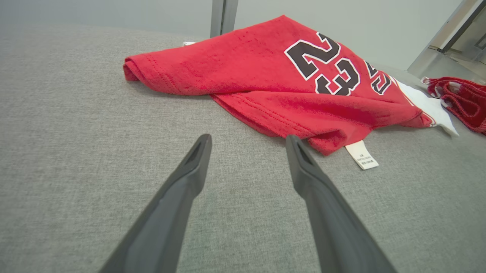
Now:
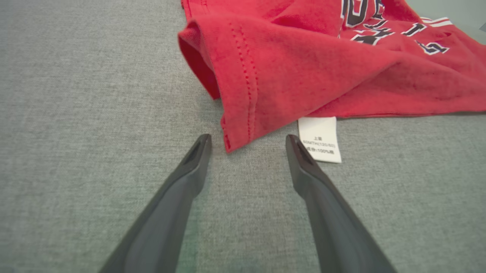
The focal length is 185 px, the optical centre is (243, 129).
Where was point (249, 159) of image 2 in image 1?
hidden
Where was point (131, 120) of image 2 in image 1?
[54, 207]
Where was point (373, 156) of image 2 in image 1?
[283, 220]
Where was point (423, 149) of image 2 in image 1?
hidden
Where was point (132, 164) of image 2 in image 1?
[50, 254]
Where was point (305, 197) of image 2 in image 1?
on the gripper
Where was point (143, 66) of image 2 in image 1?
[73, 146]
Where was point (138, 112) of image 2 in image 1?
[62, 197]
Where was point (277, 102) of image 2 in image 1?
hidden
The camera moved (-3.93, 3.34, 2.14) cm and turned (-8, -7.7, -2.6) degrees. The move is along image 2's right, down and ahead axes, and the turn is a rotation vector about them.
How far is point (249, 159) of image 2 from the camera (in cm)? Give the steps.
Match in image 1: hidden, so can't triangulate
Depth ≈ 10.8 cm
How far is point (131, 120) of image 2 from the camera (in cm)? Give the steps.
Match in image 1: (54, 207)
Lens distortion: too large to triangulate
Depth ≈ 10.9 cm
